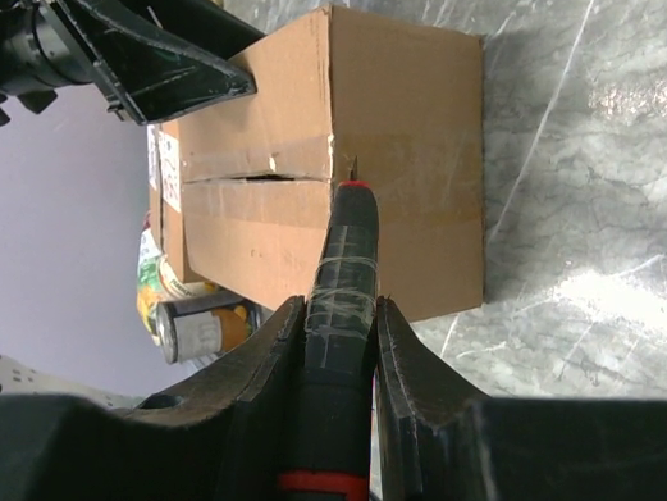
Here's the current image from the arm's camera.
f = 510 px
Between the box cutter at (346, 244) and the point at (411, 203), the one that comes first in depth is the box cutter at (346, 244).
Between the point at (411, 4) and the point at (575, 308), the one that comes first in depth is the point at (575, 308).
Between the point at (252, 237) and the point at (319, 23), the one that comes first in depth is the point at (319, 23).
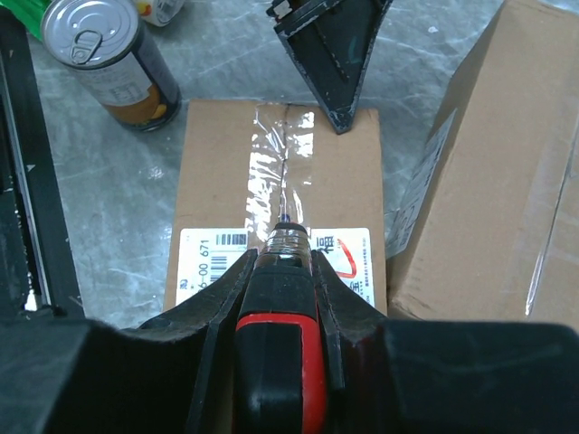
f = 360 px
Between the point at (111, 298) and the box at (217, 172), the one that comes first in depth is the box at (217, 172).
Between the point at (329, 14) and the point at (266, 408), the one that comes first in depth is the point at (266, 408).
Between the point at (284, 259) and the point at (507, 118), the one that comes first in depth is the point at (284, 259).
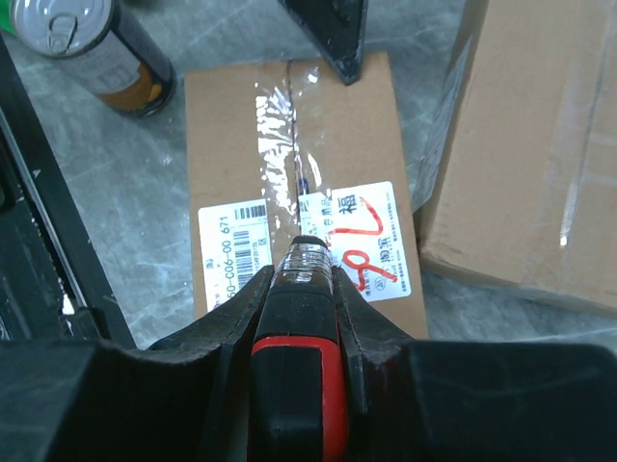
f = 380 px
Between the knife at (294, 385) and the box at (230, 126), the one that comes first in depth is the knife.
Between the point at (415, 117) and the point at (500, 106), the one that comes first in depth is the point at (500, 106).
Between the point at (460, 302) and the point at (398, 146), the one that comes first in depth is the point at (398, 146).
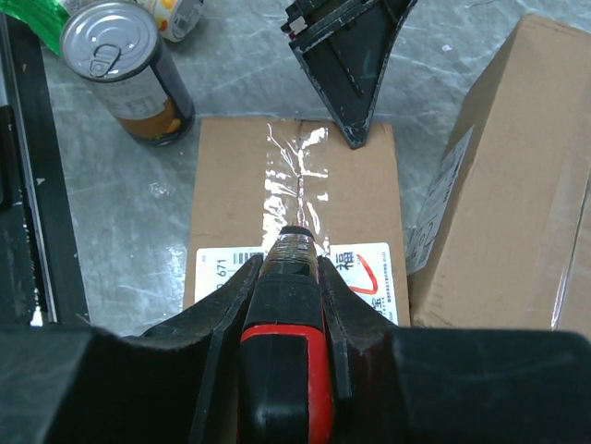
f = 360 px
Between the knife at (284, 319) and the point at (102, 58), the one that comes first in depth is the knife at (284, 319).
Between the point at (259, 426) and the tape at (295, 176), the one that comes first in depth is the point at (259, 426).
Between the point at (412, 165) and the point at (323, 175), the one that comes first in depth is the point at (323, 175).
